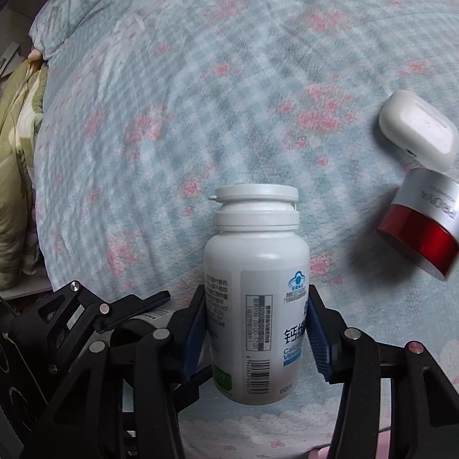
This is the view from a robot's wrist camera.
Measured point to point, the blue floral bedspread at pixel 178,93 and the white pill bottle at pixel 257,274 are 6.6 inches apart.
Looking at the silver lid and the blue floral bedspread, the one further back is the blue floral bedspread.
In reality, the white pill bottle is 1.6 inches wide.
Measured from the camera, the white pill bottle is 3.1 inches away.
